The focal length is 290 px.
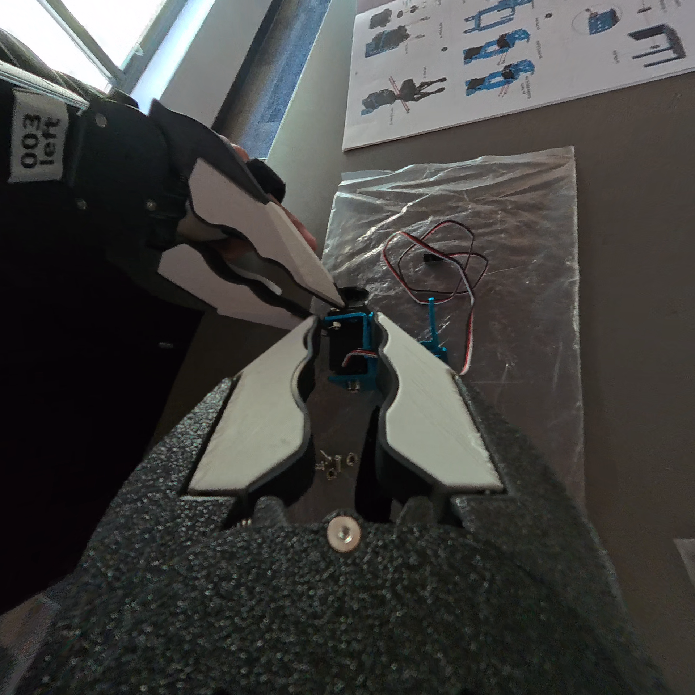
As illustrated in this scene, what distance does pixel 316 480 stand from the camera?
18.6 centimetres

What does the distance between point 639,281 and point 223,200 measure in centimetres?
23.6

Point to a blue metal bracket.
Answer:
(367, 334)

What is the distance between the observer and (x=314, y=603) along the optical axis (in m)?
0.04

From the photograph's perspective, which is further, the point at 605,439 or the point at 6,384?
the point at 6,384

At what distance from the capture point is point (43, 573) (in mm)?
227

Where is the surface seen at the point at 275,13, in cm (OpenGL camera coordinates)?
(-49.8, 231.3, -202.2)

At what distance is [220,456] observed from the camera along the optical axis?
0.07 m

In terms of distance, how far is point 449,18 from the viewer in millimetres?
288

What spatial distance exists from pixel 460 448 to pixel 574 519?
0.02 m

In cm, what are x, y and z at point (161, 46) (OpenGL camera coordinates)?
(-103.6, 167.9, -162.5)

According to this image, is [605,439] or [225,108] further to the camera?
[225,108]

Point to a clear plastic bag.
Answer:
[508,225]

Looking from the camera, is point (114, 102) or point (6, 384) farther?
point (6, 384)

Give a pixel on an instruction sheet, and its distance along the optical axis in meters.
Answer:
(526, 56), 0.247 meters

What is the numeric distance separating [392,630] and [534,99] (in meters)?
0.34

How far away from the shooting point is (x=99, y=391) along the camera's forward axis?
22.8 cm

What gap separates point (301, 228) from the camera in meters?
0.17

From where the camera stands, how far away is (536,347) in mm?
175

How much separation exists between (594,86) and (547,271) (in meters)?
0.16
